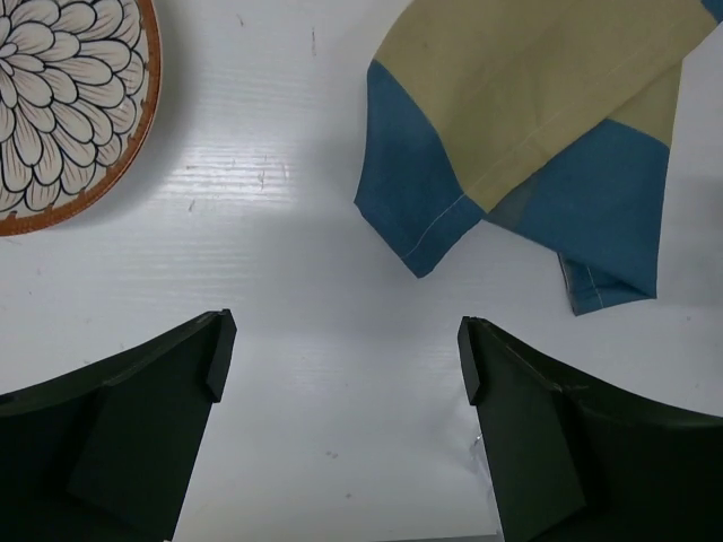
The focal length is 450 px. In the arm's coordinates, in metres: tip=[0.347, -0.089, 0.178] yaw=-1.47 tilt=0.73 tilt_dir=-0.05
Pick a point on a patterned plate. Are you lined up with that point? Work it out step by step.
Patterned plate: pixel (79, 59)
Where the gripper would land if lowered vertically: (322, 260)
Error right in the picture ≈ -0.144 m
Error up in the picture ≈ 0.124 m
Picture right, in the arm's axes = (cos(yaw), sin(yaw)) = (cos(-1.47), sin(-1.47)) = (0.101, -0.995)
Picture up, in the arm's axes = (-sin(yaw), cos(yaw)) = (0.995, 0.101)
Move = error right × picture right + error up × picture up = -0.144 × (0.101, -0.995) + 0.124 × (0.995, 0.101) = (0.109, 0.156) m
Target = tip + move = (0.347, -0.089) + (0.109, 0.156) = (0.456, 0.067) m
Length of the move = √(0.109² + 0.156²) = 0.190 m
Lined up (within 0.02 m)? 0.190 ≥ 0.02, so no
